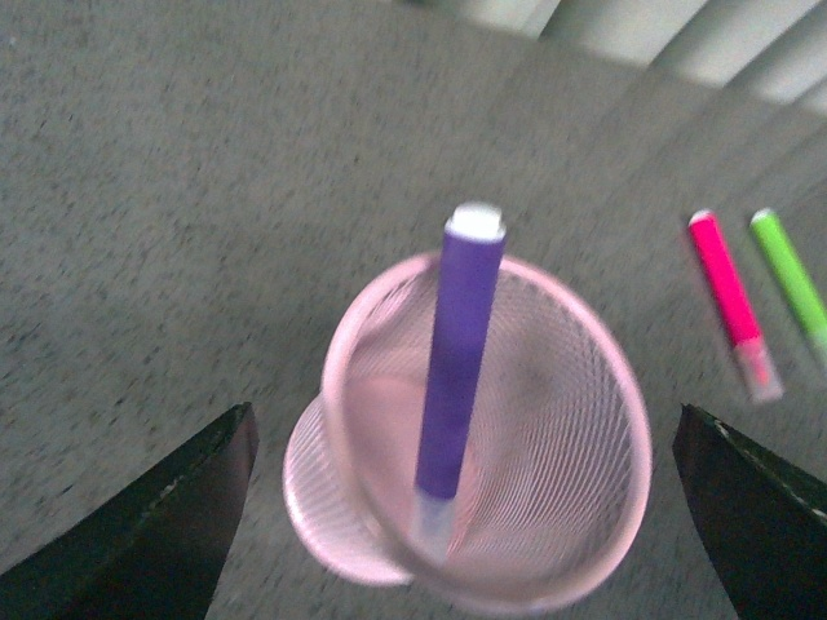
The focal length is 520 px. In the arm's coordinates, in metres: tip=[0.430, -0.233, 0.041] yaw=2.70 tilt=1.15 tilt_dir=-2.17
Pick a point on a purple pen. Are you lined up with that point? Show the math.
Purple pen: pixel (461, 362)
Going straight down, the gripper lands at: (340, 530)
Offset right in the picture ≈ 0.010 m
Offset up in the picture ≈ 0.027 m
Picture right, in the arm's axes = (cos(yaw), sin(yaw)) = (cos(2.70), sin(2.70)) = (-0.904, 0.427)
Picture up, in the arm's axes = (-sin(yaw), cos(yaw)) = (-0.427, -0.904)
Move = offset right · picture right + offset up · picture up = 0.010 · (-0.904, 0.427) + 0.027 · (-0.427, -0.904) = (-0.021, -0.020) m
Target = tip + move = (0.430, -0.233) + (-0.021, -0.020) = (0.409, -0.253) m
Length of the move = √((-0.021)² + (-0.020)²) = 0.029 m
Lined up (within 0.02 m)? 0.029 ≥ 0.02, so no
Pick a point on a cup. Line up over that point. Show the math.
Cup: pixel (569, 386)
Going straight down, the gripper lands at: (340, 530)
Offset right in the picture ≈ 0.049 m
Offset up in the picture ≈ 0.031 m
Picture right, in the arm's axes = (cos(yaw), sin(yaw)) = (cos(2.70), sin(2.70)) = (-0.904, 0.427)
Picture up, in the arm's axes = (-sin(yaw), cos(yaw)) = (-0.427, -0.904)
Move = offset right · picture right + offset up · picture up = 0.049 · (-0.904, 0.427) + 0.031 · (-0.427, -0.904) = (-0.058, -0.007) m
Target = tip + move = (0.430, -0.233) + (-0.058, -0.007) = (0.372, -0.240) m
Length of the move = √((-0.058)² + (-0.007)²) = 0.058 m
Lined up already (within 0.02 m)? 0.058 ≥ 0.02, so no
